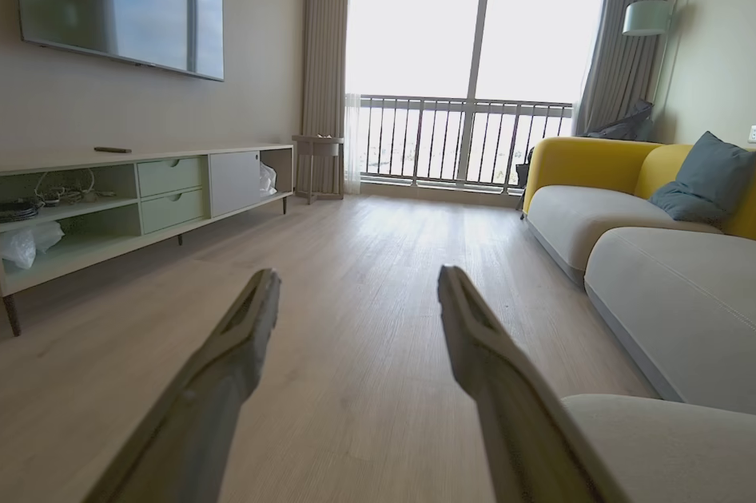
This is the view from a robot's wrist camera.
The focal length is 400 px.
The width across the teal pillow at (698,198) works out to 33.5 centimeters.
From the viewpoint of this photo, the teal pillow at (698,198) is 151.7 centimeters away.
